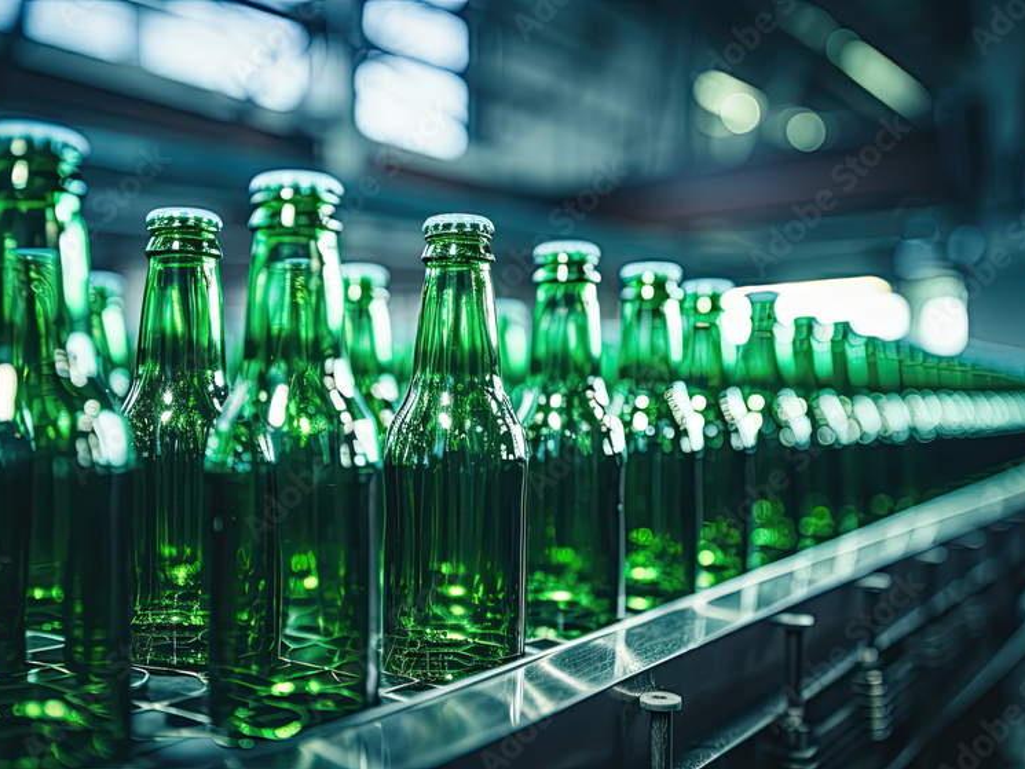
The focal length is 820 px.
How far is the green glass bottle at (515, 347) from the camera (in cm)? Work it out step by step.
Edge pixels: (510, 298), (519, 406)
True size ≈ 17.9 cm
Apparent size = √((519 − 510)² + (406 − 298)²) = 108 px
Depth = focal length × true size ÷ apparent size = 820 × 17.9 ÷ 108 = 135.9 cm
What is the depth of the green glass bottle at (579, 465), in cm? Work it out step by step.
Edge pixels: (564, 240), (579, 636)
True size ≈ 34.8 cm
Apparent size = √((579 − 564)² + (636 − 240)²) = 396 px
Depth = focal length × true size ÷ apparent size = 820 × 34.8 ÷ 396 = 72.1 cm
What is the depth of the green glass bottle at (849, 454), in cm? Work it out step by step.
Edge pixels: (840, 322), (850, 530)
True size ≈ 33.4 cm
Apparent size = √((850 − 840)² + (530 − 322)²) = 208 px
Depth = focal length × true size ÷ apparent size = 820 × 33.4 ÷ 208 = 131.7 cm
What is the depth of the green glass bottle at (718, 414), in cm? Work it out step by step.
Edge pixels: (704, 279), (728, 578)
True size ≈ 35.5 cm
Apparent size = √((728 − 704)² + (578 − 279)²) = 300 px
Depth = focal length × true size ÷ apparent size = 820 × 35.5 ÷ 300 = 97.0 cm
